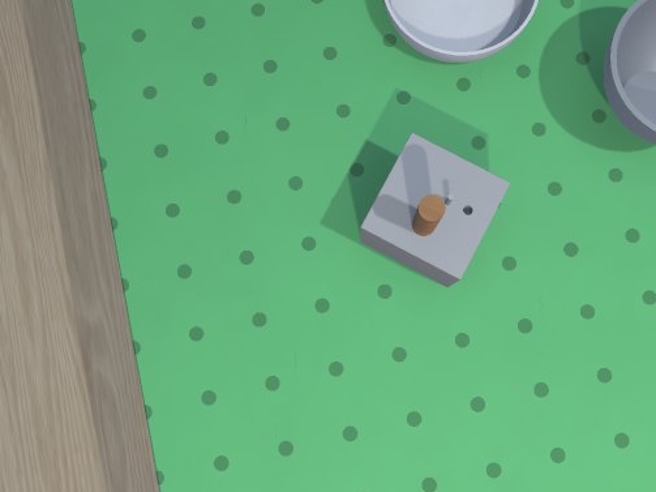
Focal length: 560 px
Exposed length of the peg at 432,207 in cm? Around 4.9 centimetres
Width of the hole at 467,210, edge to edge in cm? Around 0.7 centimetres
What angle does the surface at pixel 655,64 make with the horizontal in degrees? Around 45 deg
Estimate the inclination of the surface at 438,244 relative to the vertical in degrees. Around 90 deg
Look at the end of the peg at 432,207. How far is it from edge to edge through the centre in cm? Around 1.6 centimetres
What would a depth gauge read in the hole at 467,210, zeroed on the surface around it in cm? Around 1.0 centimetres
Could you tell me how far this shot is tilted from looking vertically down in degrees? Around 10 deg
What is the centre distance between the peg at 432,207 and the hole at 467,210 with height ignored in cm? Around 3.2 centimetres
